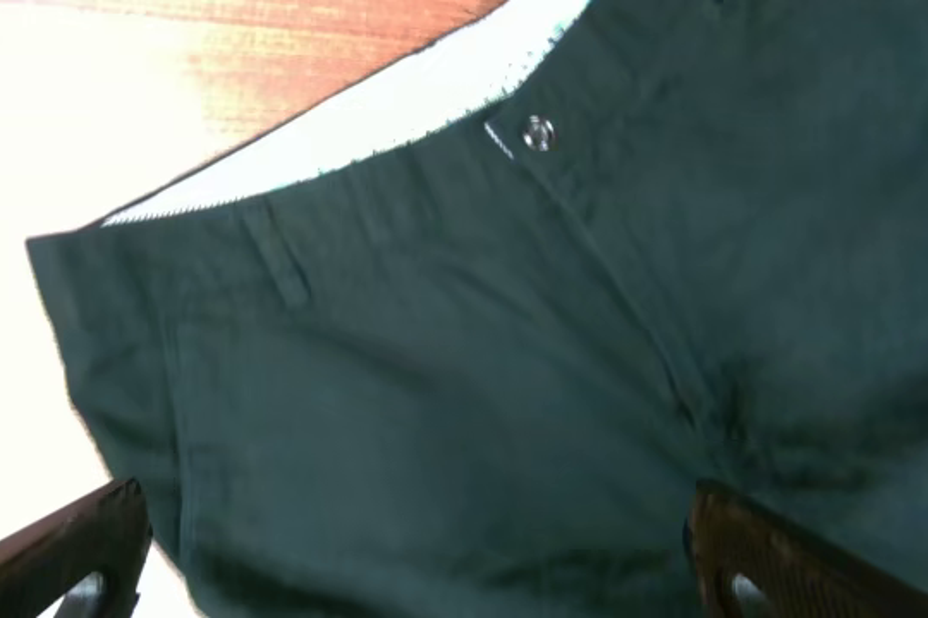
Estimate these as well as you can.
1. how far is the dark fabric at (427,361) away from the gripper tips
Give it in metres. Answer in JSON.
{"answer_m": 0.159}
